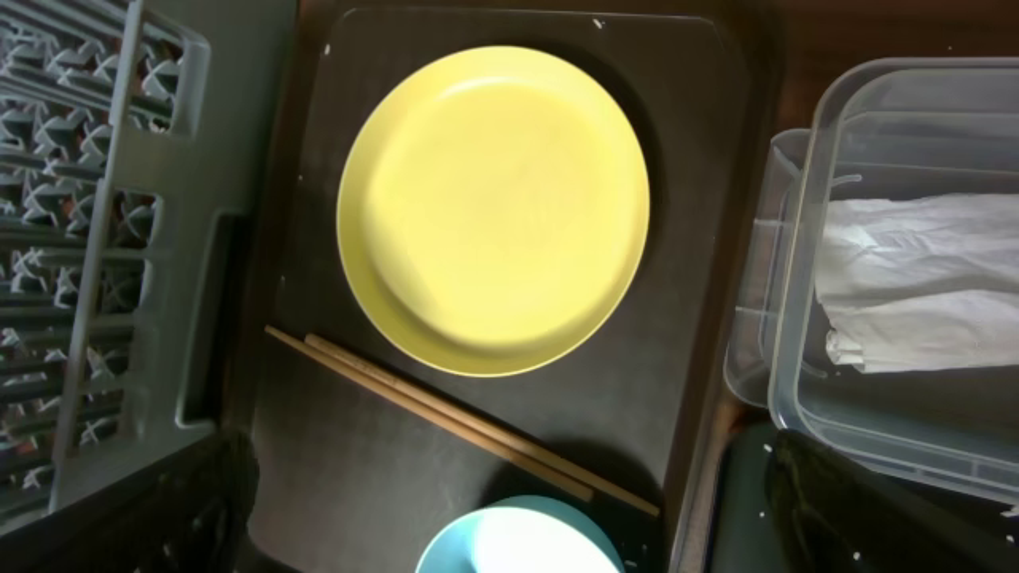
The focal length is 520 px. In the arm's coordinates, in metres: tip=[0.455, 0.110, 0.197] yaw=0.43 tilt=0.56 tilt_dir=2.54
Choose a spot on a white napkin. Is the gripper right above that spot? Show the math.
White napkin: pixel (917, 257)
Spot straight below the gripper: (615, 363)
Offset right in the image ≈ 0.137 m
Offset up in the image ≈ 0.054 m
Image right, in the arm's axes = (cos(yaw), sin(yaw)) = (cos(0.43), sin(0.43)) = (0.909, 0.417)
Image up, in the arm's axes = (-sin(yaw), cos(yaw)) = (-0.417, 0.909)
Move = offset right × image right + offset up × image up = 0.137 × (0.909, 0.417) + 0.054 × (-0.417, 0.909) = (0.102, 0.106) m
Goal = tip + move = (0.455, 0.110) + (0.102, 0.106) = (0.557, 0.216) m
Distance to move = √(0.102² + 0.106²) = 0.147 m
Lined up (within 0.02 m)? 0.147 ≥ 0.02, so no
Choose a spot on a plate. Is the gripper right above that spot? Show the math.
Plate: pixel (494, 207)
Spot straight below the gripper: (615, 363)
Offset right in the image ≈ -0.071 m
Offset up in the image ≈ 0.088 m
Image right, in the arm's axes = (cos(yaw), sin(yaw)) = (cos(0.43), sin(0.43)) = (0.909, 0.417)
Image up, in the arm's axes = (-sin(yaw), cos(yaw)) = (-0.417, 0.909)
Move = offset right × image right + offset up × image up = -0.071 × (0.909, 0.417) + 0.088 × (-0.417, 0.909) = (-0.101, 0.050) m
Goal = tip + move = (0.455, 0.110) + (-0.101, 0.050) = (0.354, 0.160) m
Distance to move = √((-0.101)² + 0.050²) = 0.113 m
Lined up (within 0.02 m)? 0.113 ≥ 0.02, so no
